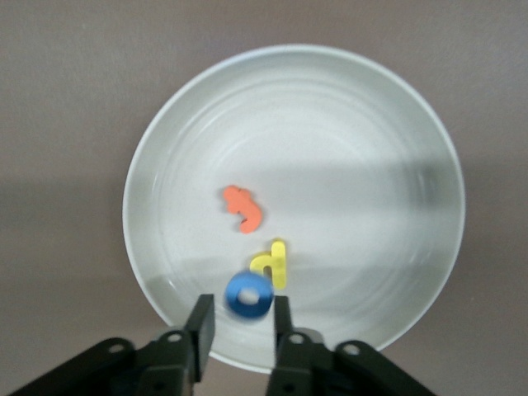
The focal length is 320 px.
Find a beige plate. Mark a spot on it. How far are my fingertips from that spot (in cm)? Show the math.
Where the fingertips would meet: pixel (245, 315), depth ≈ 16.4 cm
Beige plate: pixel (346, 107), depth ≈ 18.9 cm
Ahead = object depth − fingertip depth = 18.9 − 16.4 = 2.5 cm
Right of the fingertips ≈ 5.9 cm
Down from the fingertips ≈ -11.4 cm
Total distance = √(ahead² + right² + down²) = √(2.5² + 5.9² + (-11.4)²) = 13.1 cm
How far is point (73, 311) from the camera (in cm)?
22.3
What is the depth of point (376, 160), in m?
0.198
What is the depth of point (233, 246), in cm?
20.9
